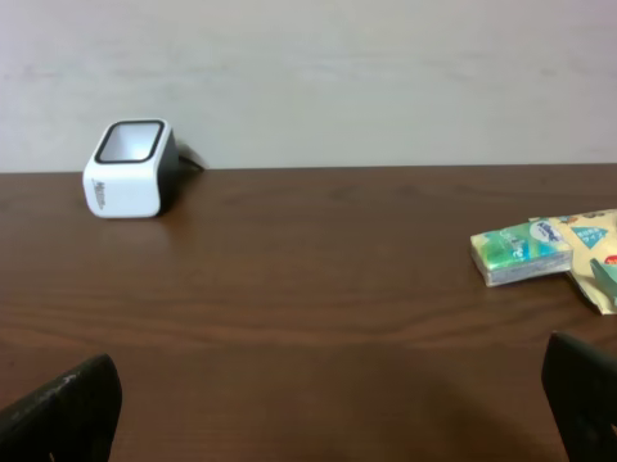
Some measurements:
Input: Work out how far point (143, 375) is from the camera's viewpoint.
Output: 30.6 centimetres
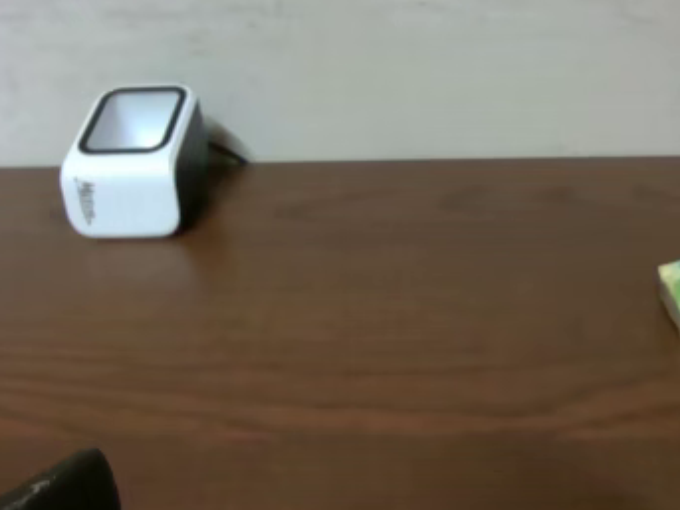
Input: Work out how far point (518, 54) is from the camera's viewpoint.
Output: 54.4 centimetres
